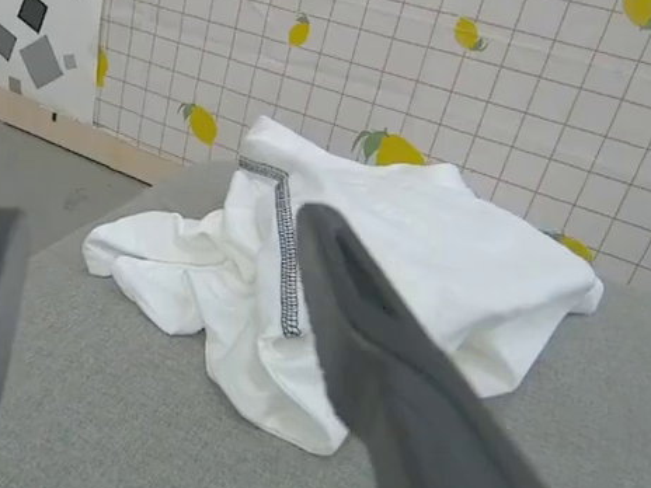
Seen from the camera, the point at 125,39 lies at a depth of 1167 millimetres.
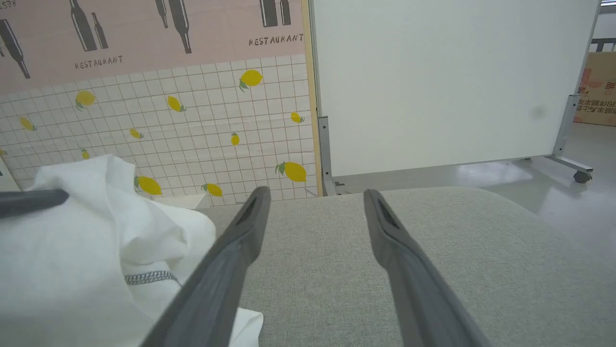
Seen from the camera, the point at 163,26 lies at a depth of 718 millimetres.
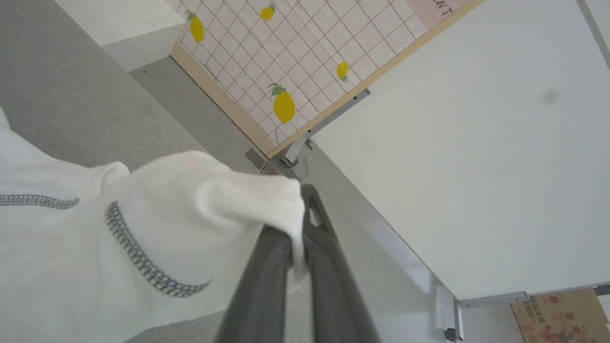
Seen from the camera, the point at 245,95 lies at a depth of 831 millimetres.
